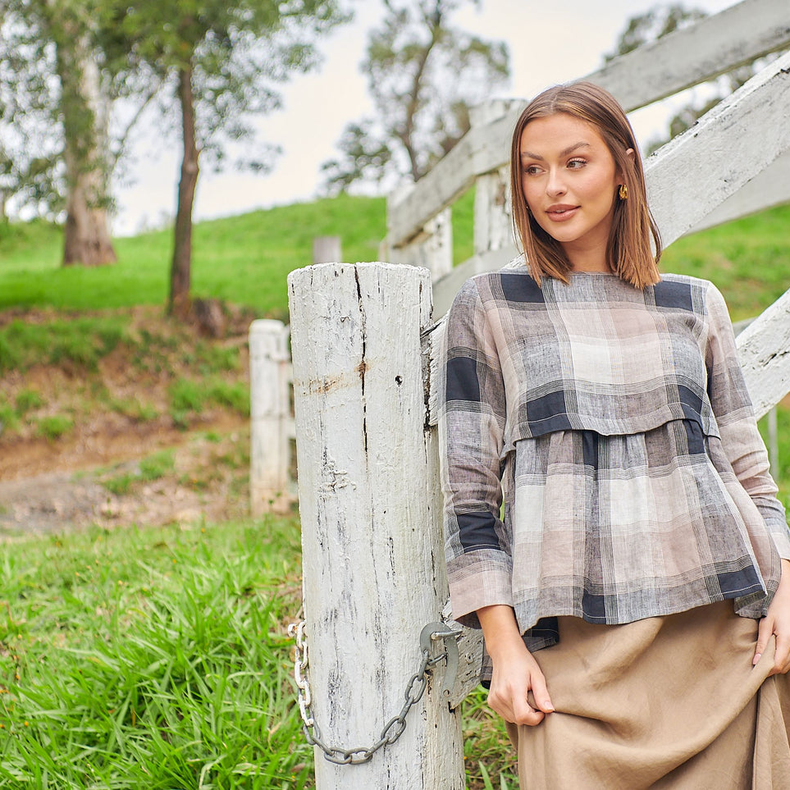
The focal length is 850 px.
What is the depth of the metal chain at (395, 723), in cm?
157.1
